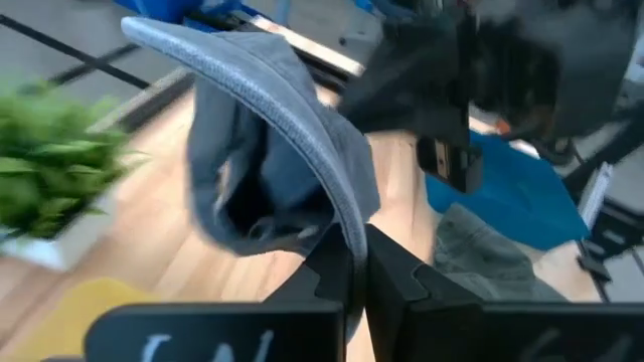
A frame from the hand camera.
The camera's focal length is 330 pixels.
Could you estimate how far pixel (191,96) is from the camera?
499mm
In terms of distance from the camera, does pixel (149,150) exceed pixel (48,158)? (Y/N)
Y
i need the depth for pixel (355,48)
3023mm
